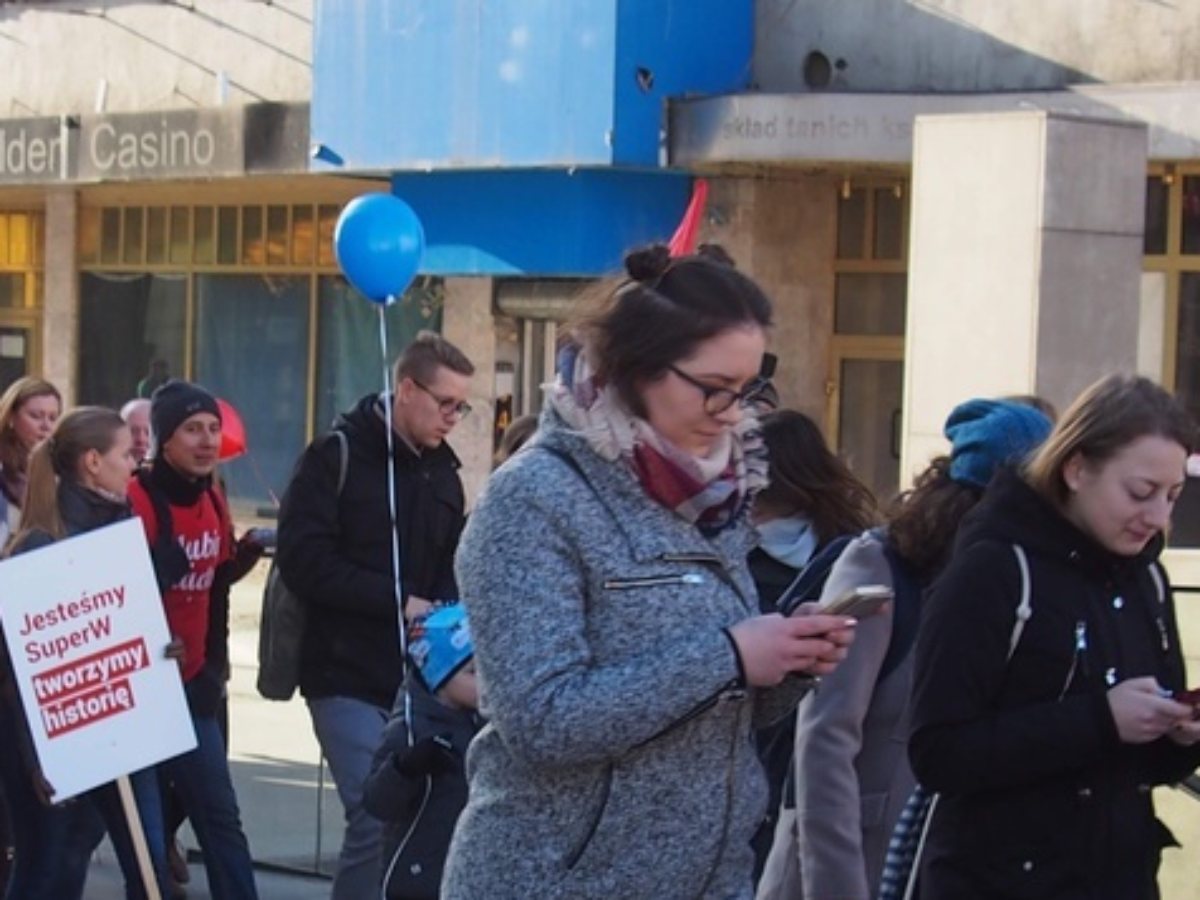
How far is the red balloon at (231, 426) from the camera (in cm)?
1287.5
